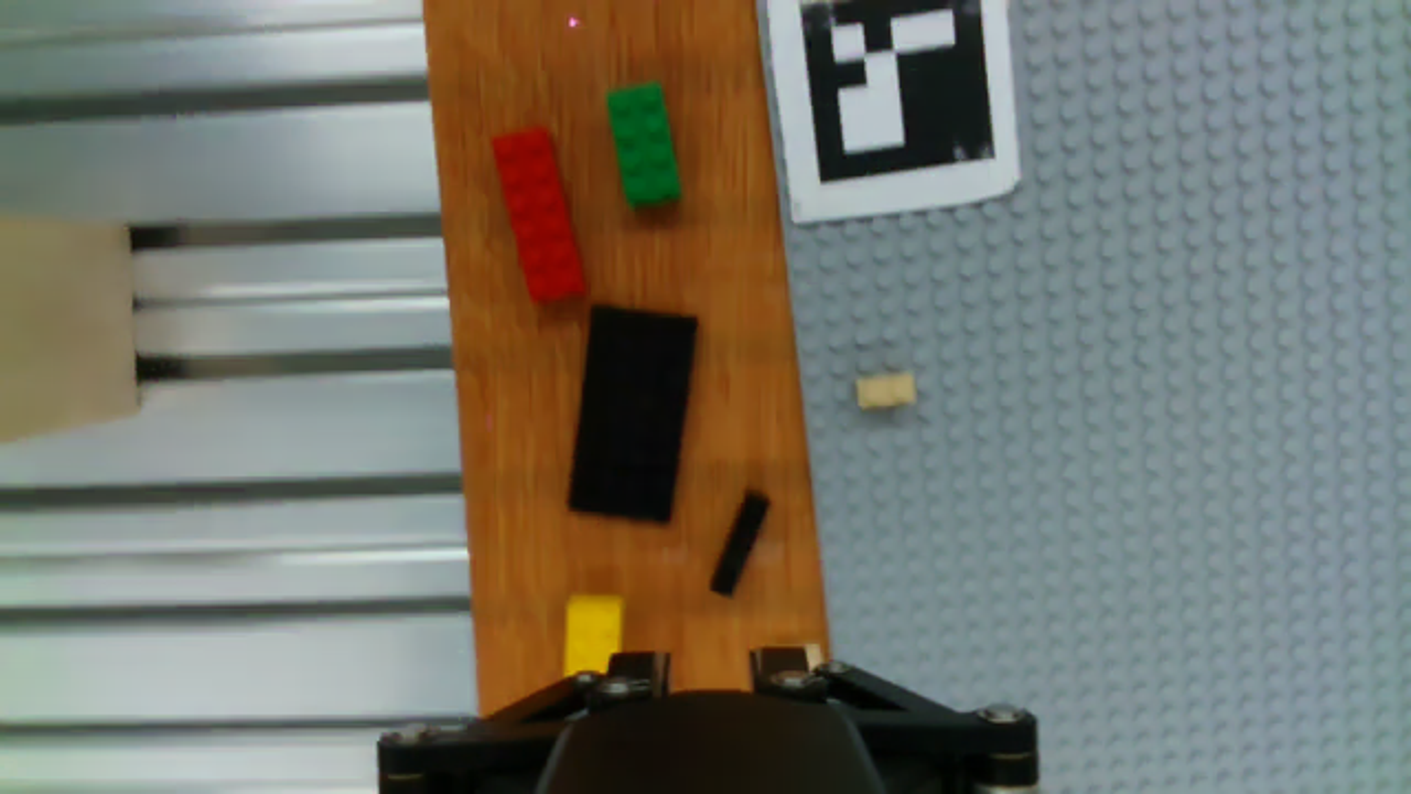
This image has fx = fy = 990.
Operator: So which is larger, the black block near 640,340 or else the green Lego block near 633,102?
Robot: The black block is larger.
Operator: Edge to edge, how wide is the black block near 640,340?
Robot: I'd say 3.2 cm.
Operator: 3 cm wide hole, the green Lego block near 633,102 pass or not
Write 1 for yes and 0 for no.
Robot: 1
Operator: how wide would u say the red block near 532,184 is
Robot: Maybe 1.6 cm.
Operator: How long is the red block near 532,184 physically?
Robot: Around 4.8 cm long.
